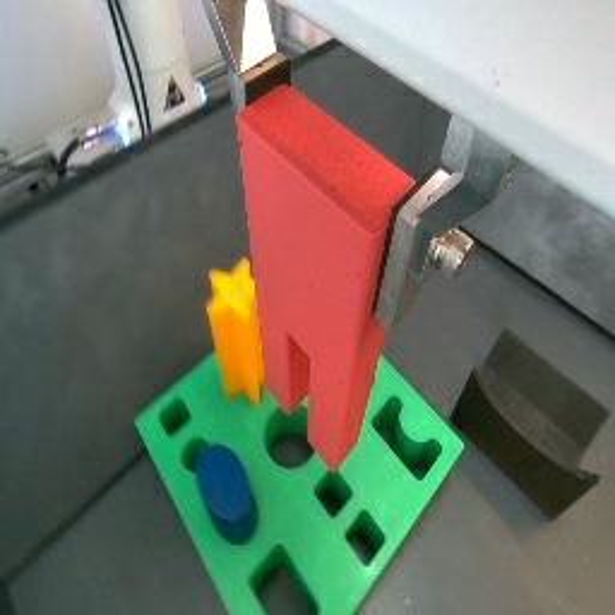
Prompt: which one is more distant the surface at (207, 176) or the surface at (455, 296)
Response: The surface at (455, 296) lies farther out.

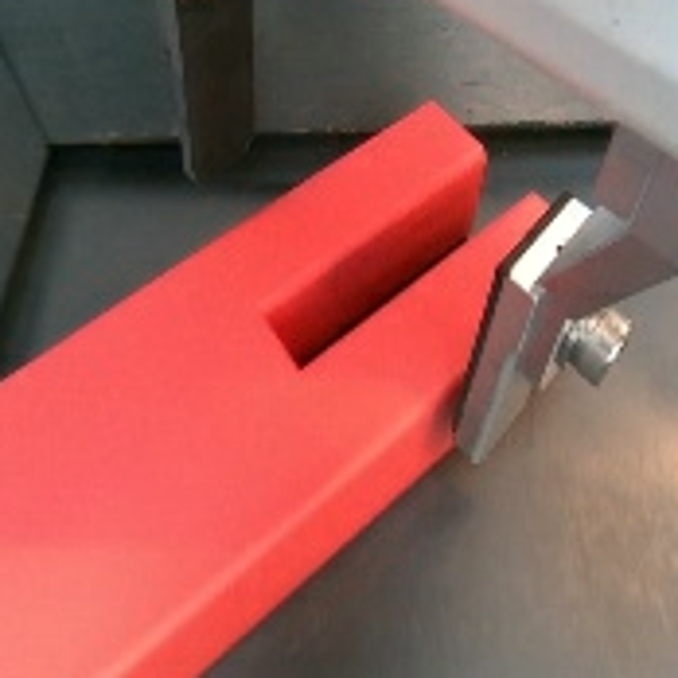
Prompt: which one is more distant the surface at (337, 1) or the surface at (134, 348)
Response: The surface at (337, 1) lies farther out.

